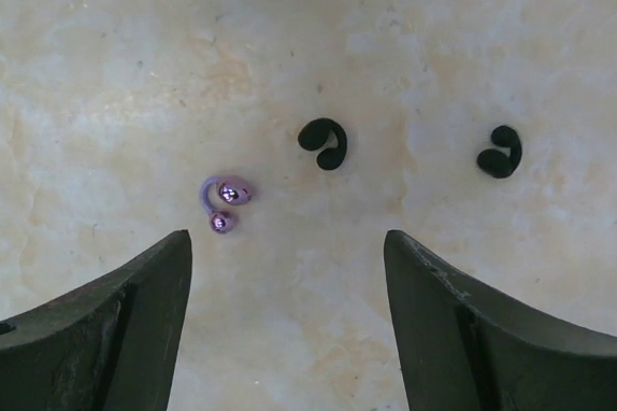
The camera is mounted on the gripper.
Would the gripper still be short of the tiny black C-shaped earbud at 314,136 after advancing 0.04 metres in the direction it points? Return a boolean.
True
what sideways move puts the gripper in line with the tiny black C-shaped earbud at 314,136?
1.1 centimetres to the right, roughly.
